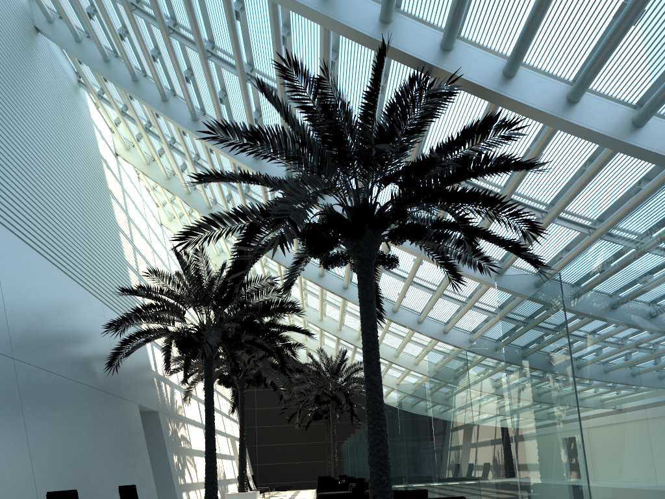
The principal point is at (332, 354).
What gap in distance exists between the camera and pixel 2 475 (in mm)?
7736

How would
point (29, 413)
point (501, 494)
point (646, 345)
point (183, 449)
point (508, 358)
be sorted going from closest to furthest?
point (646, 345)
point (508, 358)
point (501, 494)
point (29, 413)
point (183, 449)

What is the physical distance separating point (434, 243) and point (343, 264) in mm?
1664

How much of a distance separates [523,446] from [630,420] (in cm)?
81

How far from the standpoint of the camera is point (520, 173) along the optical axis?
983 cm

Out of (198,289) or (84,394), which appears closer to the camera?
(84,394)

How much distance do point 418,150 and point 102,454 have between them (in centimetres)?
866

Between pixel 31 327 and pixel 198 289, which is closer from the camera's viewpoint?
pixel 31 327

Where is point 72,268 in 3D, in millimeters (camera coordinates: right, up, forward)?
(-5867, 1945, 12771)

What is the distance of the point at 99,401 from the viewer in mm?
12241

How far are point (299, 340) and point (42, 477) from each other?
23546mm

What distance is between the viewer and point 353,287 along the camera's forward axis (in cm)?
2002

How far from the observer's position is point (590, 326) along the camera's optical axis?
3.94 meters

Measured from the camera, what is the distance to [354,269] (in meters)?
8.67

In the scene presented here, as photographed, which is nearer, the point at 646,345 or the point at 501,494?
the point at 646,345

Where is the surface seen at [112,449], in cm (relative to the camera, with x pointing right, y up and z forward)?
(-475, -205, 1223)

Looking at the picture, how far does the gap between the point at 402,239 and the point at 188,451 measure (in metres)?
14.3

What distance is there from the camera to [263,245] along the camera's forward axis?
8479mm

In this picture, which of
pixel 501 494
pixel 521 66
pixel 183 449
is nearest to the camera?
pixel 501 494

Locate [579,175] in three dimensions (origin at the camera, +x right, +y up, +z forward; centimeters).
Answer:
(417, 303, 955)

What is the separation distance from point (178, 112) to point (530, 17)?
33.0 feet

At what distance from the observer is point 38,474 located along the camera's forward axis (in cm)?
872

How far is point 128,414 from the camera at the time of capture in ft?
45.9
